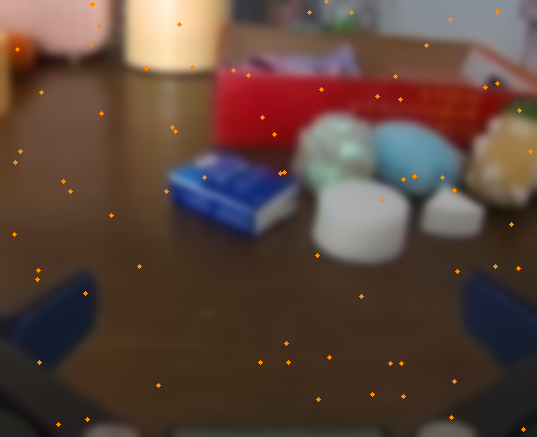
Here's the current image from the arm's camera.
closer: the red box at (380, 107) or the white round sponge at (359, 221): the white round sponge
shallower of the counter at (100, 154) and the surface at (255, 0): the counter at (100, 154)
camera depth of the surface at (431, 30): 1.760 m
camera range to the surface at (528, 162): 0.403 m
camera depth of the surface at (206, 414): 0.237 m
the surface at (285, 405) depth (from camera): 0.247 m
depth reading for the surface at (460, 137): 0.502 m
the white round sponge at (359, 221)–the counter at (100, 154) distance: 0.236 m
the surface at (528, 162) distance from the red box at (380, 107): 0.140 m
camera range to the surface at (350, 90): 0.473 m
